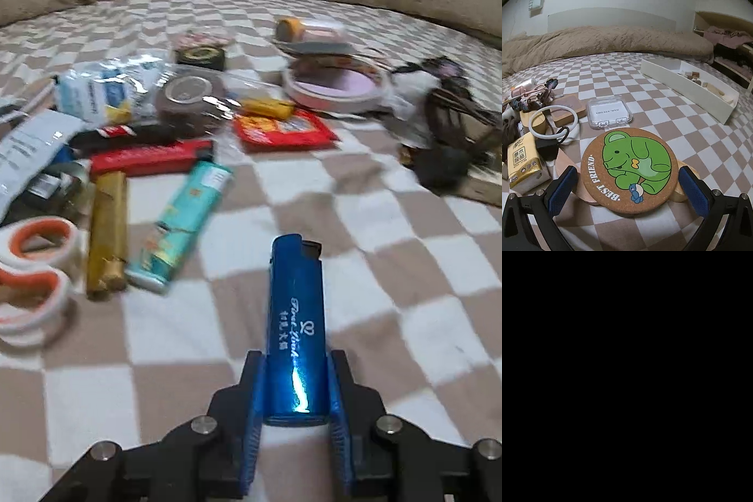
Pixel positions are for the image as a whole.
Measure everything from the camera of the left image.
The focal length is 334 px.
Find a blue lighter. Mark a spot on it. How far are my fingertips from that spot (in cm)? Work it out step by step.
Where the fingertips would meet: pixel (293, 364), depth ≈ 13.1 cm
Blue lighter: pixel (297, 322), depth ≈ 12.2 cm
Ahead = object depth - fingertip depth = 12.2 - 13.1 = -0.9 cm
Right of the fingertips ≈ 0.2 cm
Down from the fingertips ≈ -1.8 cm
Distance = √(ahead² + right² + down²) = √((-0.9)² + 0.2² + (-1.8)²) = 2.0 cm
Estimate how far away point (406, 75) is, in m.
0.231
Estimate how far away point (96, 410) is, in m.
0.100
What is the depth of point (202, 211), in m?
0.157
